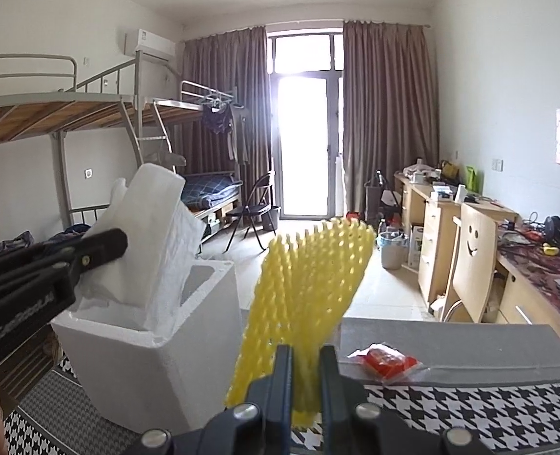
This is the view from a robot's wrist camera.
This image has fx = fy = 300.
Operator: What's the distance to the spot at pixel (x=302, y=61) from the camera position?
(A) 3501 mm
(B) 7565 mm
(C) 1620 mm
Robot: A
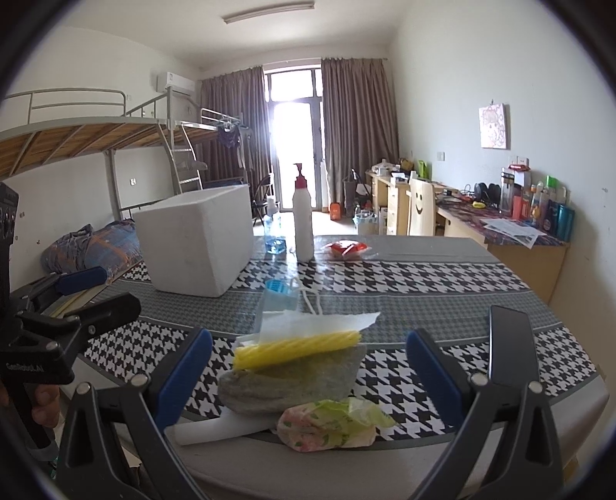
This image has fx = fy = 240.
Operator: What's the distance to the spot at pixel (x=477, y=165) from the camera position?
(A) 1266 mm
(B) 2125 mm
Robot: A
